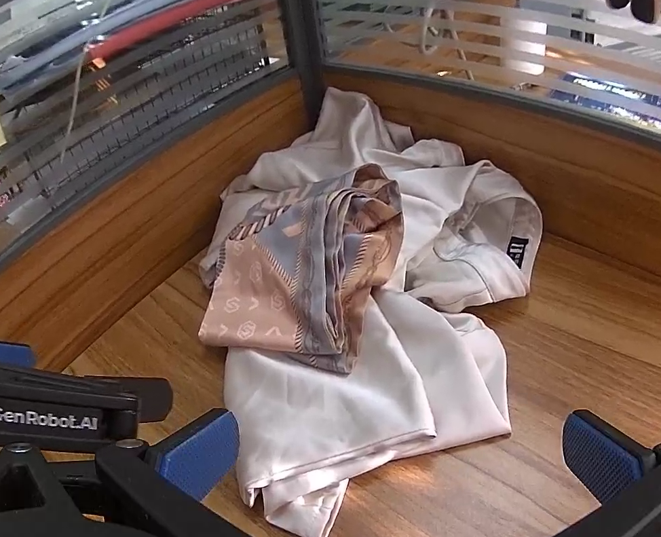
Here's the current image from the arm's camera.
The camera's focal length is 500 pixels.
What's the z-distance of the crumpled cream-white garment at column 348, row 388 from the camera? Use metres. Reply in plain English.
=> 0.378 m from the camera.
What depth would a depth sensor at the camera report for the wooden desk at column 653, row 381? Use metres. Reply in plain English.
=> Its depth is about 0.344 m.
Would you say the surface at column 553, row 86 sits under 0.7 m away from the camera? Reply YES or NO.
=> YES
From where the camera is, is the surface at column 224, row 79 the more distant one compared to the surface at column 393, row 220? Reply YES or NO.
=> YES
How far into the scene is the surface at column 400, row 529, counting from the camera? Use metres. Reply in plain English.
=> Its depth is about 0.307 m.
